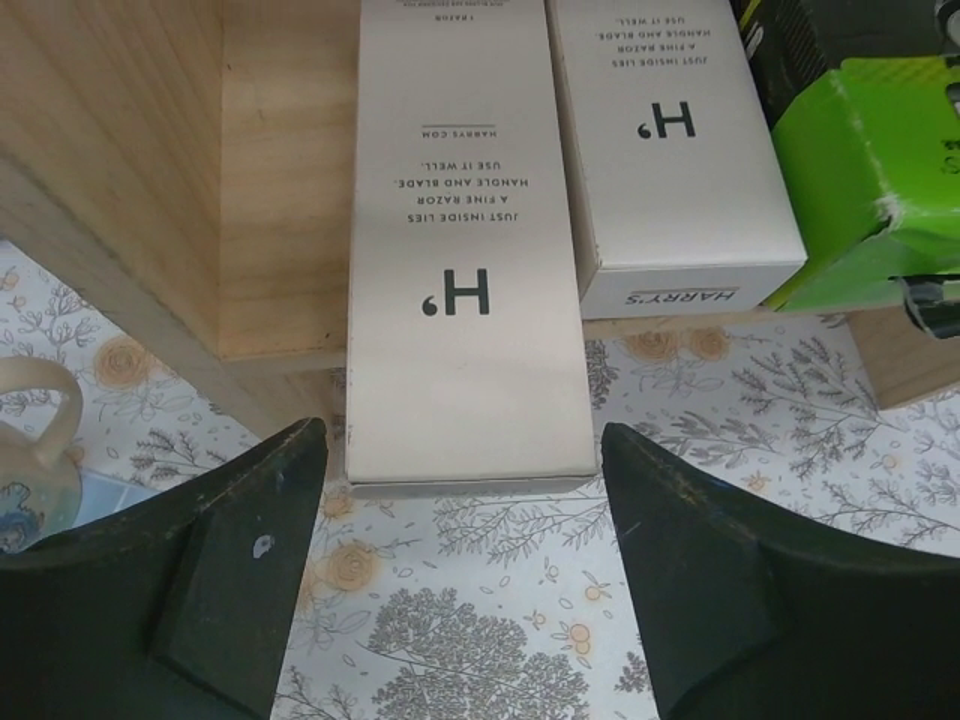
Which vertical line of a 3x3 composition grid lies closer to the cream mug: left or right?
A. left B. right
A
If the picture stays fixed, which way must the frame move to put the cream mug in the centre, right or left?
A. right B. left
B
